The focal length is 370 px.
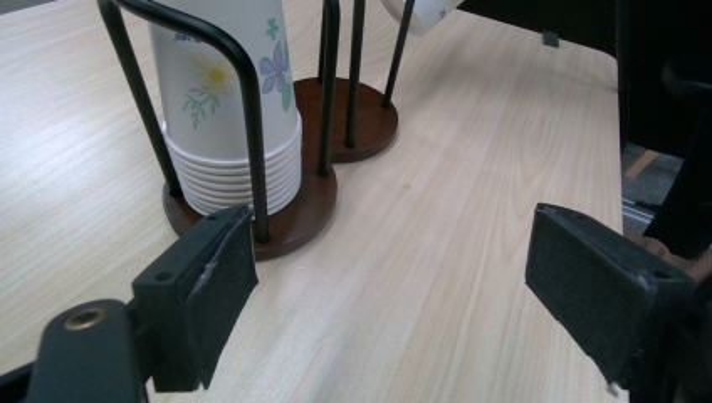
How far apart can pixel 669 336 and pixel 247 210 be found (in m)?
0.092

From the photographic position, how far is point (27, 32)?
34.8cm

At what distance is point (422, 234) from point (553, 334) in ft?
0.298

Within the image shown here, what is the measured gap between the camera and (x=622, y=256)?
6.9 cm

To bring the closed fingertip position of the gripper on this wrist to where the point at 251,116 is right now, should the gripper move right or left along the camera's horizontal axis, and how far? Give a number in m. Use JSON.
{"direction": "left", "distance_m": 0.049}

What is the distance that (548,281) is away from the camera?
0.290 ft

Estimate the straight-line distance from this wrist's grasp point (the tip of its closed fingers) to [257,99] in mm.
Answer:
66

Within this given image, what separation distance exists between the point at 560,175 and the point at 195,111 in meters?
0.268

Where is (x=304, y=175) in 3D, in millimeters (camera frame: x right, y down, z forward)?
(-34, -18, 242)

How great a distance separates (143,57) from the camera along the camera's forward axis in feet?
1.120

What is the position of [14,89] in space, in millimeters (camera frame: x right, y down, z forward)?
(-271, -89, 287)

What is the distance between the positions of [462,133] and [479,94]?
7.5cm

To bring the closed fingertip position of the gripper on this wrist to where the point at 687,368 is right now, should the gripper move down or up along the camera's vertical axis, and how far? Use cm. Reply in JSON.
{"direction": "down", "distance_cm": 1.9}

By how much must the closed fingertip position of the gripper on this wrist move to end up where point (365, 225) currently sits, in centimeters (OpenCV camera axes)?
(-0.4, 0.8, 12.0)

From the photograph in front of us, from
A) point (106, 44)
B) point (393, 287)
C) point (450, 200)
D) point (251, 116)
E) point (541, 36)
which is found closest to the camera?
point (251, 116)

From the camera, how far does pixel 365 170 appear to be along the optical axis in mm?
269

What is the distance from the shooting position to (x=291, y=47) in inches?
15.34

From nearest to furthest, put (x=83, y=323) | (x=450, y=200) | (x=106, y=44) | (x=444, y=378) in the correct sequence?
(x=83, y=323) → (x=444, y=378) → (x=450, y=200) → (x=106, y=44)

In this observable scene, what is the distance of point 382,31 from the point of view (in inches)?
17.40

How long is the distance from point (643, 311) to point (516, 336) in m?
0.147

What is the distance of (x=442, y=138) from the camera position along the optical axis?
307 millimetres

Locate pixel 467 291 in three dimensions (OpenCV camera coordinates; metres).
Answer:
(0.064, 0.051, 0.209)

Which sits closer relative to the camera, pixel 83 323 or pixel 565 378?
pixel 83 323

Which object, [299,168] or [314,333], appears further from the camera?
[299,168]

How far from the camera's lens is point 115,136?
264mm

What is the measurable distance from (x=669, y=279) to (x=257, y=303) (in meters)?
0.171
